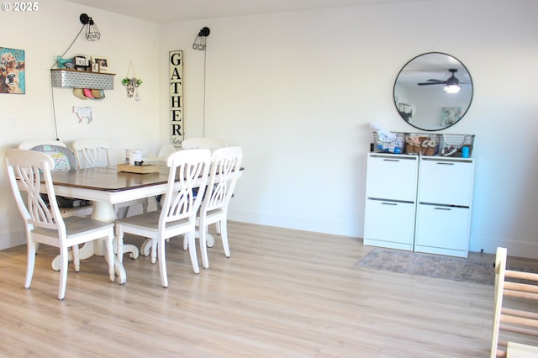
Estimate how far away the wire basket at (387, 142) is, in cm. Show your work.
Opposite edges: (373, 142), (405, 142)
True size ≈ 29.6 cm
Size in the image = 405 - 373 = 32 px
Focal length ≈ 480 px
Distance from the camera = focal length × true size / size in the image = 480 × 29.6 / 32 = 444.0 cm
